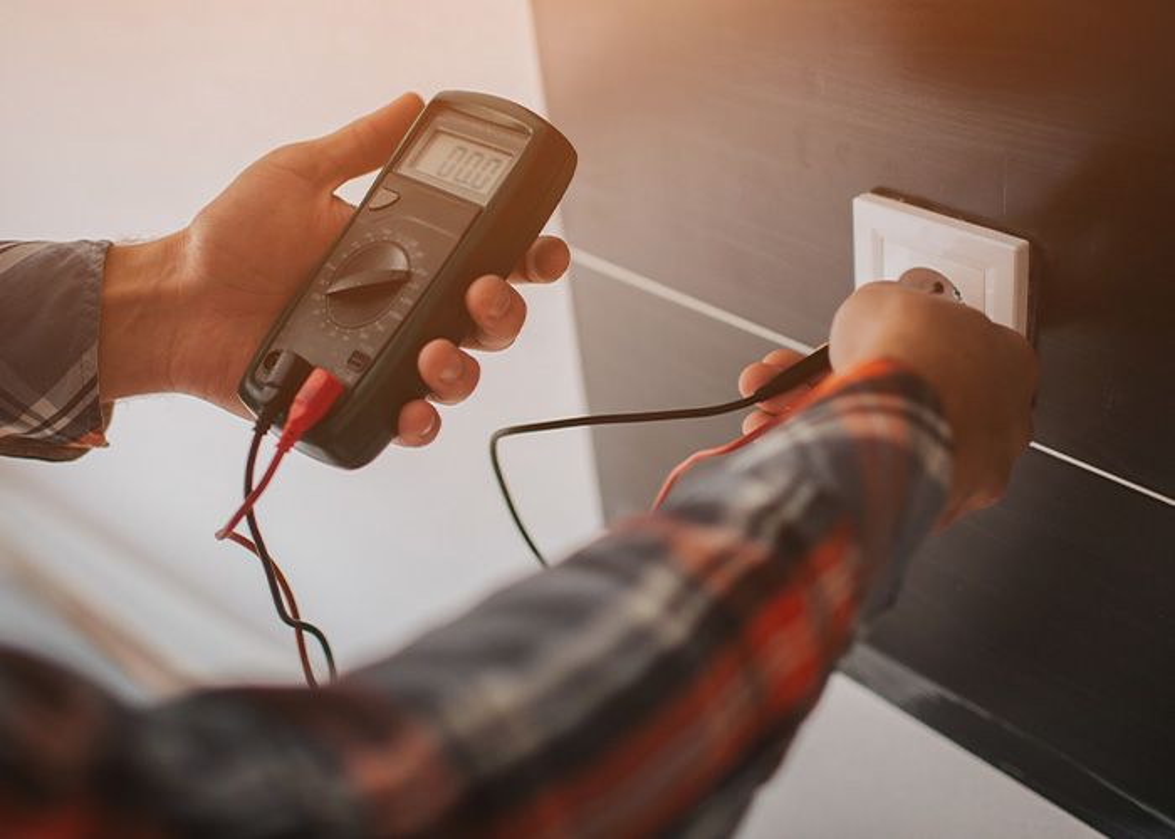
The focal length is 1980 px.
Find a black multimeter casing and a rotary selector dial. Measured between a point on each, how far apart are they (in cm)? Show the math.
Black multimeter casing: pixel (420, 265), depth ≈ 84.9 cm
Rotary selector dial: pixel (366, 284), depth ≈ 85.3 cm
Gap in the image plane ≈ 2.5 cm
Depth gap = 85.3 - 84.9 = 0.4 cm
Straight-line distance = sqrt(gap in the image plane^2 + depth gap^2) = sqrt(2.5^2 + 0.4^2) = 2.5 cm
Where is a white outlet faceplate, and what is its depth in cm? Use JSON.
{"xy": [942, 254], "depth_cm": 79.7}
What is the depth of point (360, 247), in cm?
87.4
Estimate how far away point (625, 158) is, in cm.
93.3
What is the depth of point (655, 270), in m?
0.959
